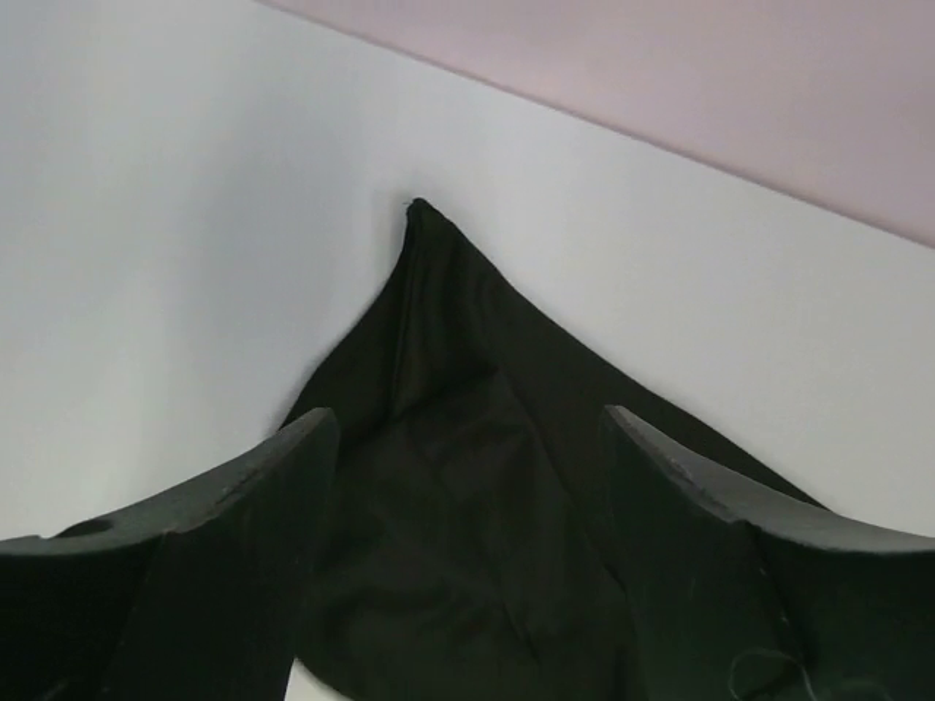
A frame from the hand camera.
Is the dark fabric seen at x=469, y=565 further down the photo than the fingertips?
yep
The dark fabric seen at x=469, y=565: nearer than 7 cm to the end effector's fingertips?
nope
